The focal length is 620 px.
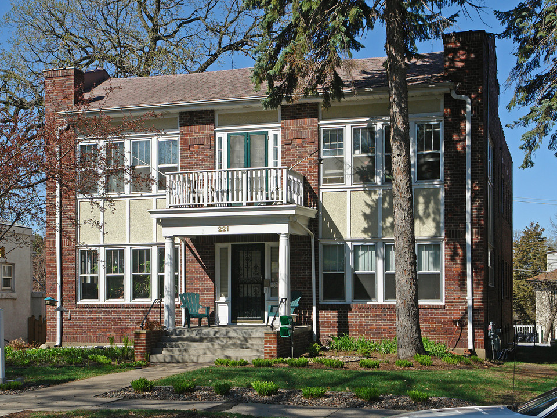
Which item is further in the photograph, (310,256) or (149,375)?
(310,256)

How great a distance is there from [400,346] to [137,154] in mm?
9876

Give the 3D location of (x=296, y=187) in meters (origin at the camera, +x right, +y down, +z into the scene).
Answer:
(0.48, -0.57, 16.78)

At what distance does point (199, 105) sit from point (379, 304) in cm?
764

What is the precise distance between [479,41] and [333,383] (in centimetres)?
1043

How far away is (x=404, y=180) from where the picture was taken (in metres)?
14.4

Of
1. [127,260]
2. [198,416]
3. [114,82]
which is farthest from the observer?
[114,82]

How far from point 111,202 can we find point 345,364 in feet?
20.9

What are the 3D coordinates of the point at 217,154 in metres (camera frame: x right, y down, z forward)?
(-1.82, -1.63, 18.40)

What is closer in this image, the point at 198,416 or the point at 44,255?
the point at 198,416

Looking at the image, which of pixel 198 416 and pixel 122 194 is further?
pixel 122 194

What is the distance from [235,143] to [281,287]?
4.93 metres

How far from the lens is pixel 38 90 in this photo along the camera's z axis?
28610 mm

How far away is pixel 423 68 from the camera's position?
18278 mm

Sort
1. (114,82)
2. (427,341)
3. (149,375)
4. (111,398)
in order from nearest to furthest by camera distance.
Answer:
(111,398) → (149,375) → (427,341) → (114,82)

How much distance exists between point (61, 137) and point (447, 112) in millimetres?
10093

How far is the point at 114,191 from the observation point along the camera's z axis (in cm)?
1906

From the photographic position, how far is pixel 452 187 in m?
16.5

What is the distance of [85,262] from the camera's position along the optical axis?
1925cm

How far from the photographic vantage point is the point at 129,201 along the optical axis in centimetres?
1888

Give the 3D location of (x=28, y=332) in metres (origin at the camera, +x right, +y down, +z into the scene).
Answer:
(-10.16, 5.01, 25.17)

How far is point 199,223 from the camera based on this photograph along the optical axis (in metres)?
16.5

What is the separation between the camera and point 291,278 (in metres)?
17.5
